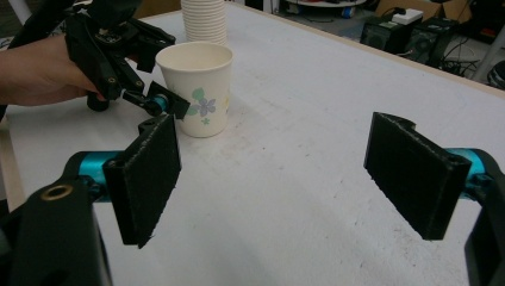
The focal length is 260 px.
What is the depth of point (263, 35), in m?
0.507
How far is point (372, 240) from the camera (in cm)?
19.3
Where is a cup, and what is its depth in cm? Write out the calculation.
Location: (193, 62)
Edge pixels: (194, 42), (194, 136)
Apparent size = 136 − 42 = 94 px
Actual size ≈ 9.8 cm
Depth = focal length × actual size ÷ apparent size = 260 × 9.8 ÷ 94 = 27.1 cm
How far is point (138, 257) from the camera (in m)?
0.183
